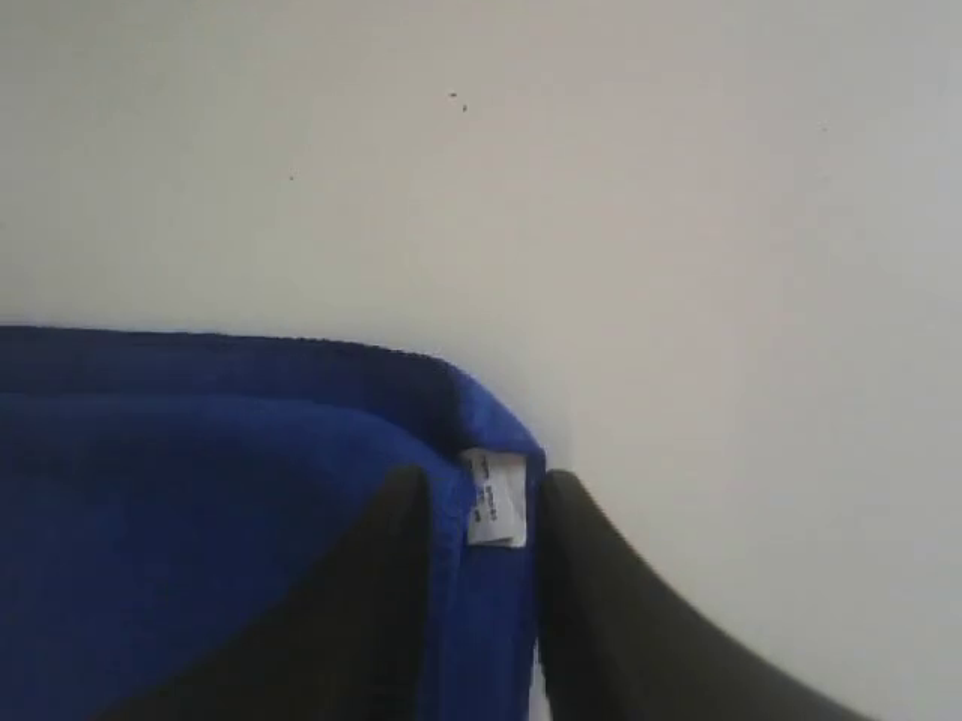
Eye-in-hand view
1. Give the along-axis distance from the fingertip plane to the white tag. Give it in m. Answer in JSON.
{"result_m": 0.075}
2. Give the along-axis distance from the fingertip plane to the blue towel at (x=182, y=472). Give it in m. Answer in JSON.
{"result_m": 0.104}
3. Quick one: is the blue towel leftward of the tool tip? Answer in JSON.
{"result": true}
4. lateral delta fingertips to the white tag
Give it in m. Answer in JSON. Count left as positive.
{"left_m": -0.007}
